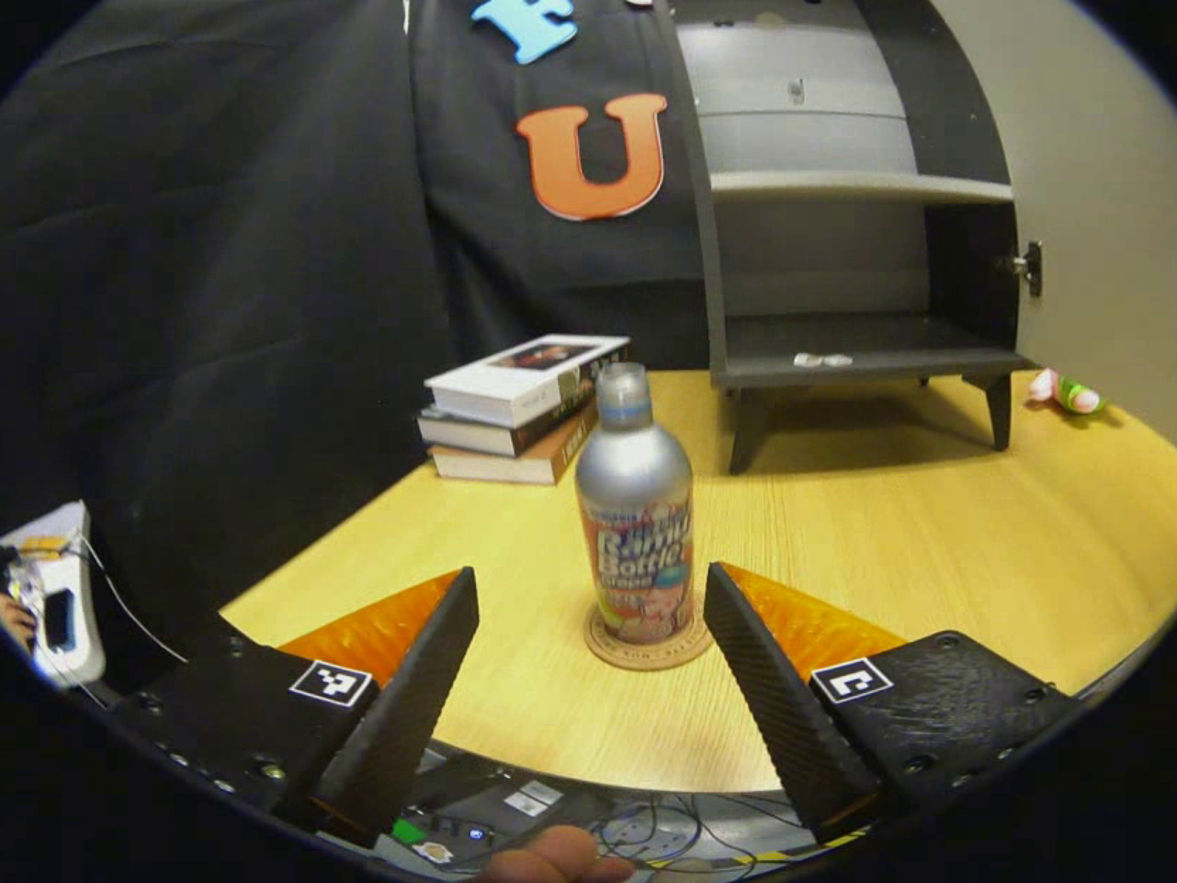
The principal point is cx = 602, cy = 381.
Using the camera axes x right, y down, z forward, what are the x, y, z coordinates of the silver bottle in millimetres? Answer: [17, 76, 213]
